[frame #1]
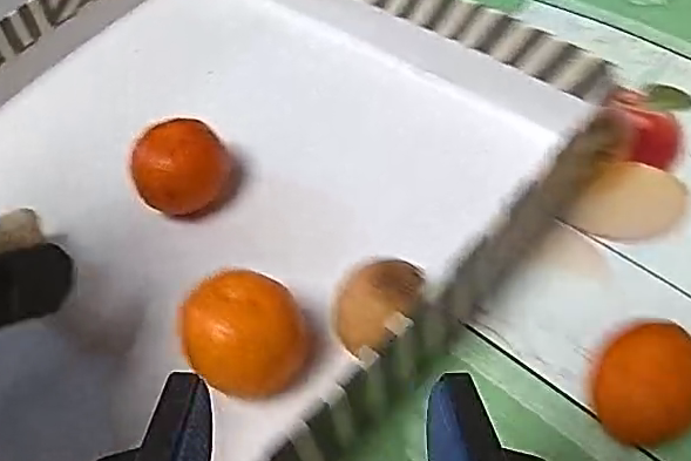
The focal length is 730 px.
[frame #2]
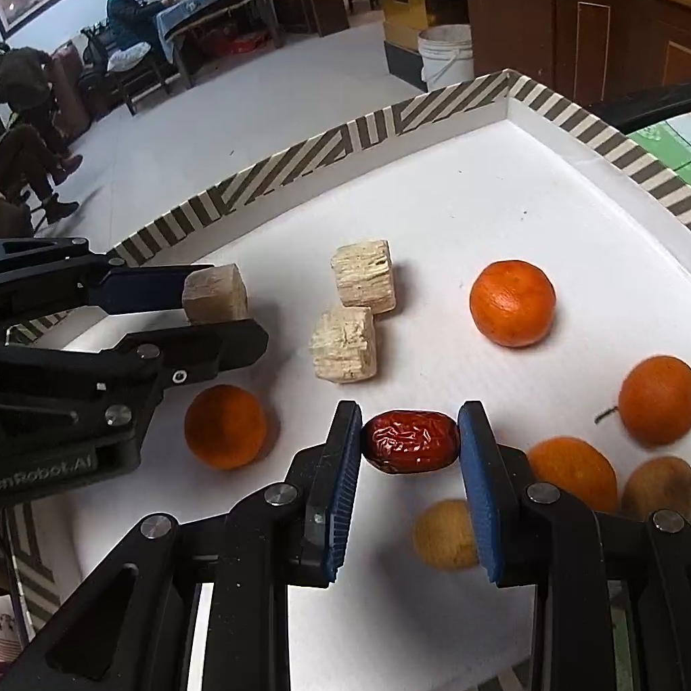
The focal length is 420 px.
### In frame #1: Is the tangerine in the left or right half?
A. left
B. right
A

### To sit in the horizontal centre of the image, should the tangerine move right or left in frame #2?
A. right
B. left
B

